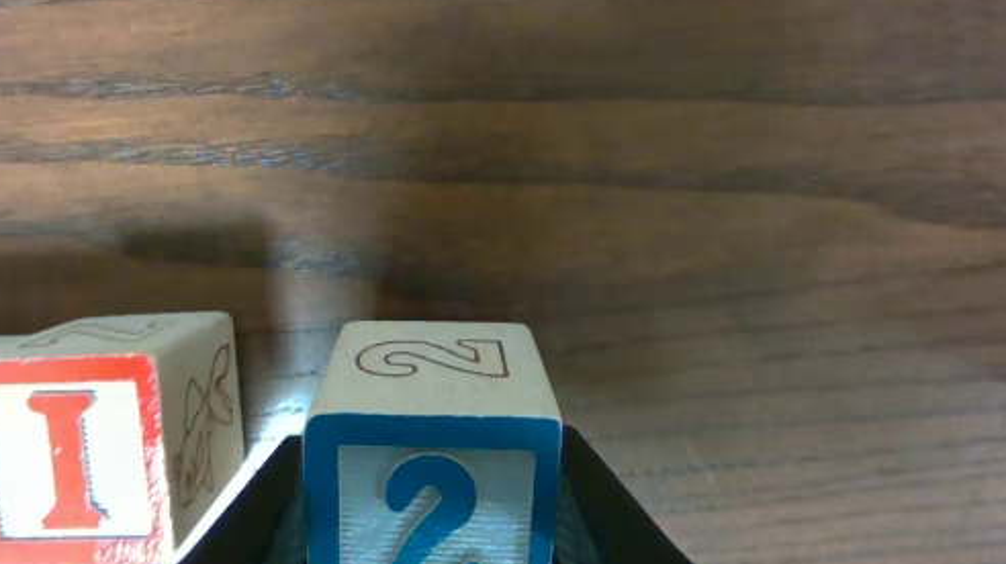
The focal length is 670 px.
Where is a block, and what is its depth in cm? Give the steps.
Pixel: (432, 438)
Edge pixels: (305, 466), (559, 466)
Size in the image = 559 - 305 = 254 px
True size ≈ 2.9 cm
Distance = focal length × true size / size in the image = 670 × 2.9 / 254 = 7.6 cm
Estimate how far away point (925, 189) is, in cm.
11.0
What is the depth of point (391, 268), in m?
0.12
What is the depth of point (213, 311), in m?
0.12
